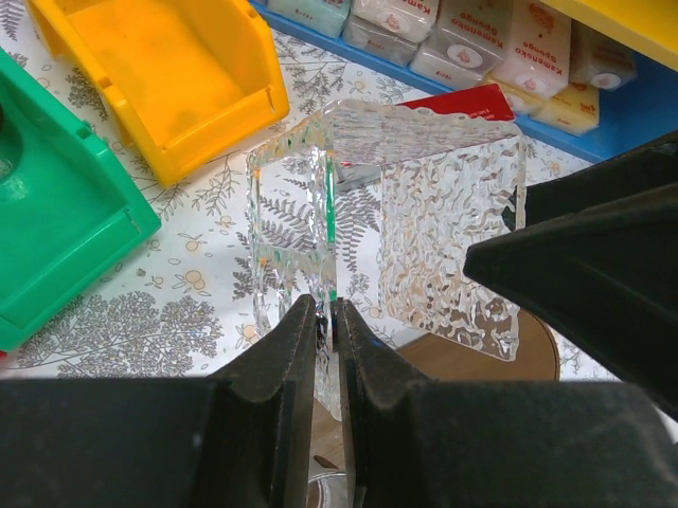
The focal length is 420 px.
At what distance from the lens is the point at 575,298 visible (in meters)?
0.123

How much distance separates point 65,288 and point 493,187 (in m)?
0.251

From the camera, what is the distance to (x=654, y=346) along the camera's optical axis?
0.114 m

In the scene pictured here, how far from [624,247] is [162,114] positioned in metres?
0.329

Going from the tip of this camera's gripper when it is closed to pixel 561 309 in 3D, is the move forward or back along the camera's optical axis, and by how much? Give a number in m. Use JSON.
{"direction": "back", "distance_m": 0.022}

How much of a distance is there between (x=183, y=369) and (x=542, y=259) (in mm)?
256

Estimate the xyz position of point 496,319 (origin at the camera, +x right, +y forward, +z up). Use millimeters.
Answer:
(65, 163, -24)

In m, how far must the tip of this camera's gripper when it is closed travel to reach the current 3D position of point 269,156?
0.068

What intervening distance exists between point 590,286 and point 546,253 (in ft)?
0.049

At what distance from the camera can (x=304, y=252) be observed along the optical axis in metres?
0.143

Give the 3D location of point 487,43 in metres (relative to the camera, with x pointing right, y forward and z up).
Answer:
(0.140, 0.366, 0.191)

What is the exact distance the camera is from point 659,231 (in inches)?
3.98

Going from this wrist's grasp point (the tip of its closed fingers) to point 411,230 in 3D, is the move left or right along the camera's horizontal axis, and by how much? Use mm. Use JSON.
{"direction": "right", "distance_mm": 41}

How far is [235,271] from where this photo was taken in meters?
0.326

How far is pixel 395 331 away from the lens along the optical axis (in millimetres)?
354

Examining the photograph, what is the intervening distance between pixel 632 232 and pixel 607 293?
0.020 m

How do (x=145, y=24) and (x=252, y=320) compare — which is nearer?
(x=252, y=320)

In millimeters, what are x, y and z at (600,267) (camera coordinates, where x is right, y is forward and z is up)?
(75, 114, -3)

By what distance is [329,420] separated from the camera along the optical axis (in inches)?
11.63

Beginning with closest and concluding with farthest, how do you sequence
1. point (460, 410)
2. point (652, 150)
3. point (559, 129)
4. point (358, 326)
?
point (460, 410) → point (358, 326) → point (652, 150) → point (559, 129)

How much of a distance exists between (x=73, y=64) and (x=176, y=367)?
0.821 ft

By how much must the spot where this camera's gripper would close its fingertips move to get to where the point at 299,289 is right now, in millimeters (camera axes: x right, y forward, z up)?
(-10, 1, 7)

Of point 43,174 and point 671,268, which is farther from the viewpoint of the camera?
point 43,174

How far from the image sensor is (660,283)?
106mm

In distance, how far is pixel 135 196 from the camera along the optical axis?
26.5 centimetres

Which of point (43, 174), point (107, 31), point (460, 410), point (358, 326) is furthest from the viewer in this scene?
point (107, 31)

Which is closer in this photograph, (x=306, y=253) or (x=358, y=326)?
(x=358, y=326)
